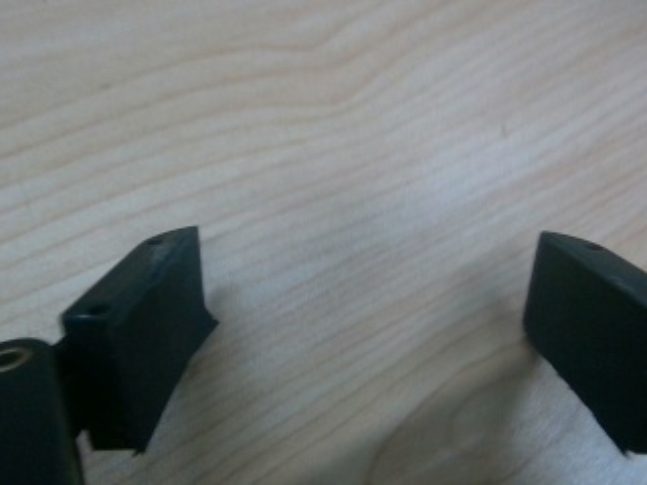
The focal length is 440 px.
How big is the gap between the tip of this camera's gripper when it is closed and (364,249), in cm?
0.6

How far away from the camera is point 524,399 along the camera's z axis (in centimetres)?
9.7

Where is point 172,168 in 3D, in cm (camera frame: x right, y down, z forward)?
(-4.2, -2.1, 12.3)

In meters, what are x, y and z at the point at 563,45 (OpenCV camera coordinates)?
(0.081, -0.067, 0.147)

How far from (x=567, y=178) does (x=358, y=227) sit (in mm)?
62

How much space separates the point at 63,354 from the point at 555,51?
16.3 centimetres

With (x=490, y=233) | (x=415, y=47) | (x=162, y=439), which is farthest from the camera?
(x=415, y=47)

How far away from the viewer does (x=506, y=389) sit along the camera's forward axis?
3.84 inches

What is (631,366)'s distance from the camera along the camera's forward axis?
6.5 cm

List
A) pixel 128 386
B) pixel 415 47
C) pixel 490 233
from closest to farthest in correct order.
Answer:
1. pixel 128 386
2. pixel 490 233
3. pixel 415 47

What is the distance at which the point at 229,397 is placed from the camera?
0.096 metres

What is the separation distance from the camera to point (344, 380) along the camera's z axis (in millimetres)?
98

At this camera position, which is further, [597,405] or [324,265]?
[324,265]

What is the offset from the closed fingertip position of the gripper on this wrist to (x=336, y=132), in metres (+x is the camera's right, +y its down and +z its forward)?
(-0.006, -0.040, 0.016)

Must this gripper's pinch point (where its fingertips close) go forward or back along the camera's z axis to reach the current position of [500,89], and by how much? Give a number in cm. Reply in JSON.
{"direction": "forward", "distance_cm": 2.5}

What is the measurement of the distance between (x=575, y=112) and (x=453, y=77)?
0.126 ft

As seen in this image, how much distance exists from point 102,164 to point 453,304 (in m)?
0.102

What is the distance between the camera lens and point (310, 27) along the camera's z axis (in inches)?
5.90

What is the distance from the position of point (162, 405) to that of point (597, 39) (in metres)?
0.173

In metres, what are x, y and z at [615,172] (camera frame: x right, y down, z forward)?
(0.084, -0.020, 0.124)

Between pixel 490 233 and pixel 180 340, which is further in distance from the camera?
pixel 490 233

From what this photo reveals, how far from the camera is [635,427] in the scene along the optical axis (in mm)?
65

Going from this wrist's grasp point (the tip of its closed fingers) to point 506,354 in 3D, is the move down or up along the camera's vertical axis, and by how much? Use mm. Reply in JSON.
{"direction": "down", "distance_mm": 18}

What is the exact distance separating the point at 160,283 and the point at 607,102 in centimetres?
14.2

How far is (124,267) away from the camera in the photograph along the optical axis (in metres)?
0.076

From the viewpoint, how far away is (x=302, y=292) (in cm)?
10.7

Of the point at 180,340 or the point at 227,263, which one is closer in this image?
the point at 180,340
